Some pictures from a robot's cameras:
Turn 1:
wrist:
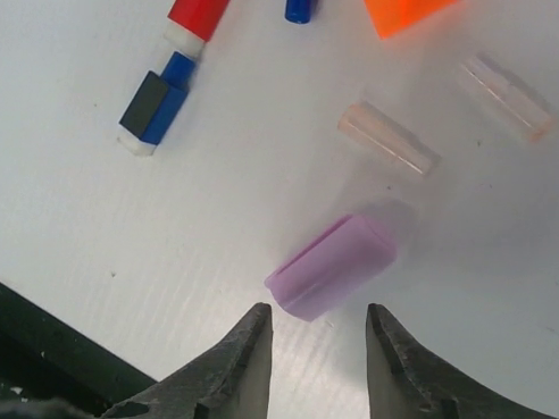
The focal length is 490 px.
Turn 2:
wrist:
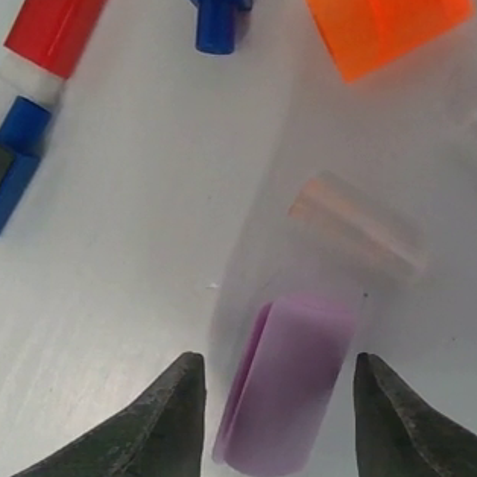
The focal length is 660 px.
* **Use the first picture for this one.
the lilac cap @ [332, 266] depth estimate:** 6.7 inches
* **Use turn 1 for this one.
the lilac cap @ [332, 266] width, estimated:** 0.9 inches
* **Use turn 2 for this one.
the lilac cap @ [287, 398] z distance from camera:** 5.8 inches
